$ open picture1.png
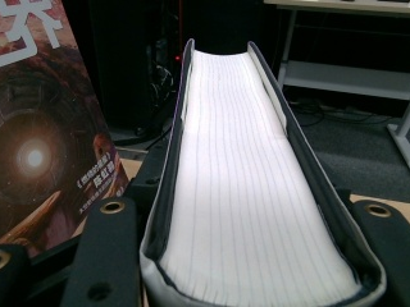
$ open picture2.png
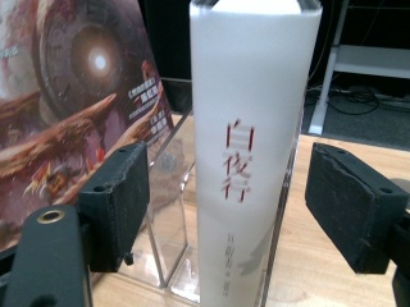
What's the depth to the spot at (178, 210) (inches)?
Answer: about 8.9 in
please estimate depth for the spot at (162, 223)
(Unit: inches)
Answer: about 8.0 in
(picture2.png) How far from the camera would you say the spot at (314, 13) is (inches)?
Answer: about 3.0 in
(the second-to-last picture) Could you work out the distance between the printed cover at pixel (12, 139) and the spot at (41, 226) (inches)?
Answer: about 2.1 in
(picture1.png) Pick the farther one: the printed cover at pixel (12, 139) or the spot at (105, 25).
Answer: the spot at (105, 25)
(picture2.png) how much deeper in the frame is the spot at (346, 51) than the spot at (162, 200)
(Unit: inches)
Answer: about 53.0 in
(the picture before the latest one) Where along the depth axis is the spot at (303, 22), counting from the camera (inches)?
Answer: about 60.6 in
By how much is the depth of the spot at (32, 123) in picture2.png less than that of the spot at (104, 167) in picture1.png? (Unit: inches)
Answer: 1.5 in
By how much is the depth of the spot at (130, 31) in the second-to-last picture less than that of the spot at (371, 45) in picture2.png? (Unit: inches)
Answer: 13.7 in
